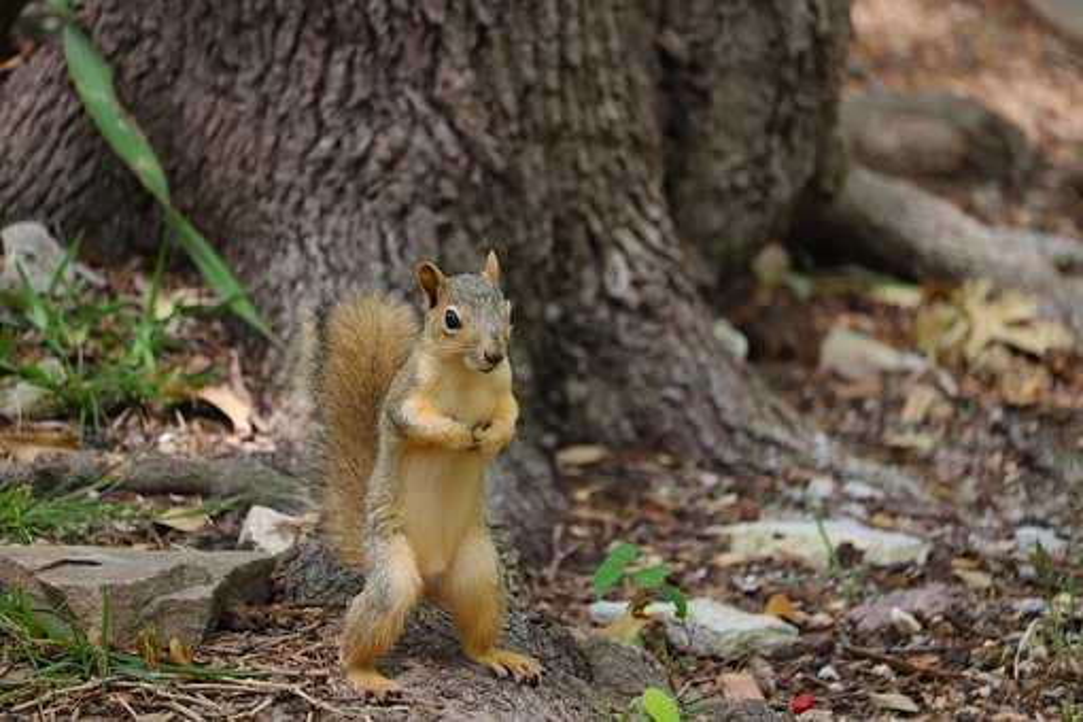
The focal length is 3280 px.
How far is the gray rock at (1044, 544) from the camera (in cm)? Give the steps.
Endpoints: (1013, 537), (1068, 545)
Physical size ≈ 12.6 cm
Size in the image = √((1068 - 1013)² + (545 - 537)²) = 56 px
Depth = focal length · physical size / size in the image = 3280 · 12.6 / 56 = 738.0 cm
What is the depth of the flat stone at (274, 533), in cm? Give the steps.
Endpoints: (241, 524), (299, 538)
Physical size ≈ 11.4 cm
Size in the image = √((299 - 241)² + (538 - 524)²) = 60 px
Depth = focal length · physical size / size in the image = 3280 · 11.4 / 60 = 623.2 cm
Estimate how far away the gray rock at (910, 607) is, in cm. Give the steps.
Endpoints: (850, 620), (958, 599)
Physical size ≈ 22.9 cm
Size in the image = √((958 - 850)² + (620 - 599)²) = 110 px
Depth = focal length · physical size / size in the image = 3280 · 22.9 / 110 = 682.8 cm
